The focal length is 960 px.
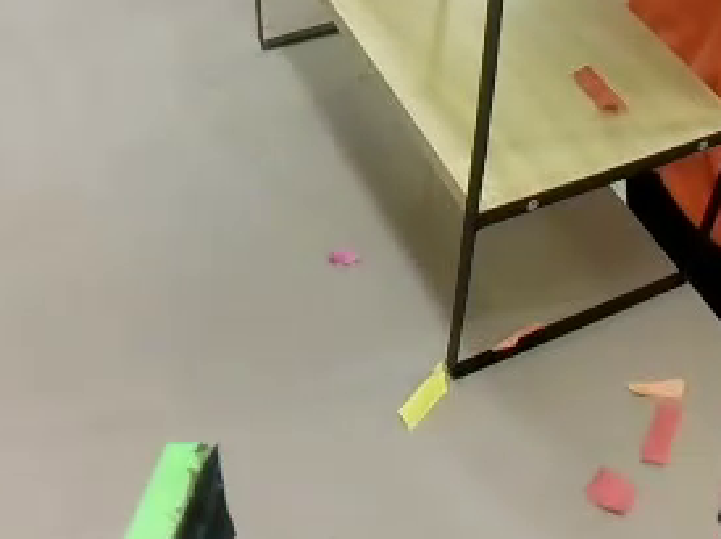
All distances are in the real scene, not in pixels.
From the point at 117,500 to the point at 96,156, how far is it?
32.3cm

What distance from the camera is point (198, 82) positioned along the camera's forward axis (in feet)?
2.761

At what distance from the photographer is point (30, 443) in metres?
0.627

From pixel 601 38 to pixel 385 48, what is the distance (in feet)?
0.459

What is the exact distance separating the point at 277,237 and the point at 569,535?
0.312m

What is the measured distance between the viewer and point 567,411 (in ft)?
2.003

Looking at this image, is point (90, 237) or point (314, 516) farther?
point (90, 237)

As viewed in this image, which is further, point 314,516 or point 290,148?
point 290,148

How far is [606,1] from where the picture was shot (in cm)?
61.5

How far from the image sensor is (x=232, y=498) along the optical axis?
1.944 feet

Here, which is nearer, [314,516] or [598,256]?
[314,516]

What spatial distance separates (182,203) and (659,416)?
39.6cm

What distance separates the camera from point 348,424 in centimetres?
62.0

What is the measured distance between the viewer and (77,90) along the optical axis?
85.2cm

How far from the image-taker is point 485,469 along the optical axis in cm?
59.1

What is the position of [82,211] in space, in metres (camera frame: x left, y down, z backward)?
(0.225, -0.044, -0.756)

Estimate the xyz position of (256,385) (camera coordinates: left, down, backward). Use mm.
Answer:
(70, 79, -645)

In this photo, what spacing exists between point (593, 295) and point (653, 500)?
0.162m

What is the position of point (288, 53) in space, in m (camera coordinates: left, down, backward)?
(0.067, -0.195, -0.857)

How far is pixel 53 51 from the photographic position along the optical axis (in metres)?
0.892

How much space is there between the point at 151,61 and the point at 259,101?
0.126 metres
